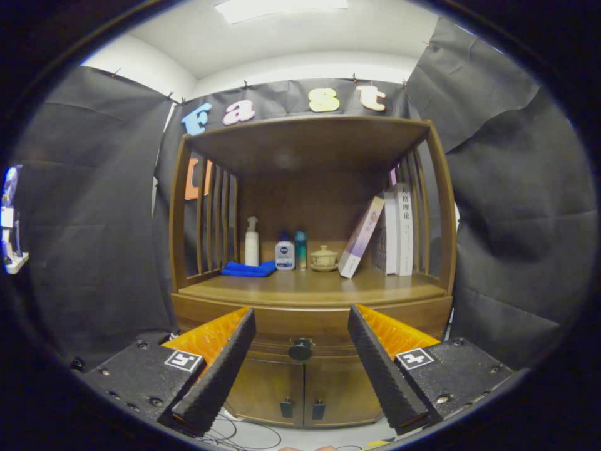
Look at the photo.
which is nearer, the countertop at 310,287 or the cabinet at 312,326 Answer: The cabinet.
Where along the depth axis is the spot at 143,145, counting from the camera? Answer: 37.1 inches.
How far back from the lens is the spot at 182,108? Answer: 48.1 inches.
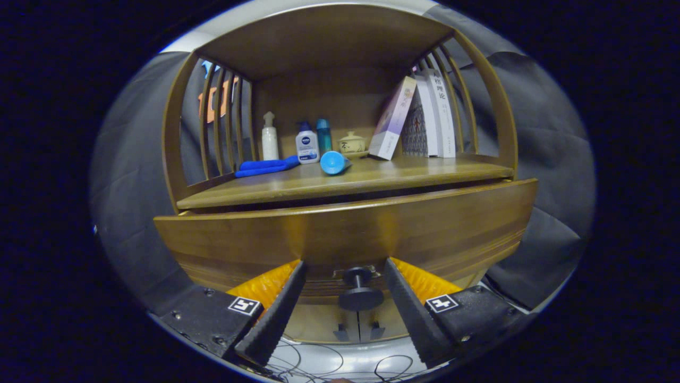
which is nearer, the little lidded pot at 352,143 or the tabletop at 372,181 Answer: The tabletop.
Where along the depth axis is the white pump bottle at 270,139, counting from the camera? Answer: 16.8 inches.
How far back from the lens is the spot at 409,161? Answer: 11.6 inches.
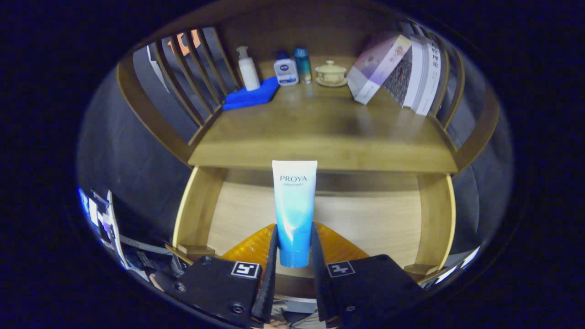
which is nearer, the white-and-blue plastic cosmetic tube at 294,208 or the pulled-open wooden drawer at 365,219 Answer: The white-and-blue plastic cosmetic tube.
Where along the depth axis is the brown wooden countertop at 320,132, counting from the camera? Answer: 9.1 inches.
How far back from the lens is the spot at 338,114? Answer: 10.0 inches.
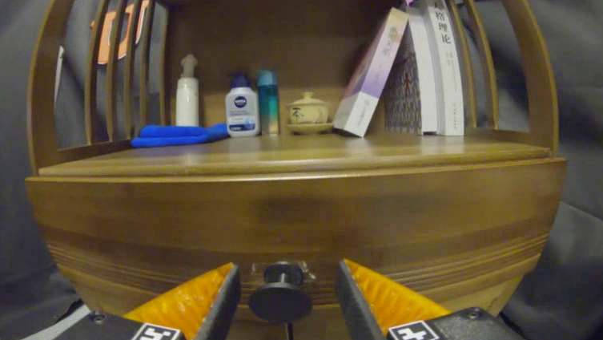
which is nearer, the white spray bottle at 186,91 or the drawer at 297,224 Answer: The drawer.
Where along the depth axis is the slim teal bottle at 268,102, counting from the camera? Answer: 18.4 inches.
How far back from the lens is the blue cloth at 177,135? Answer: 14.2 inches.
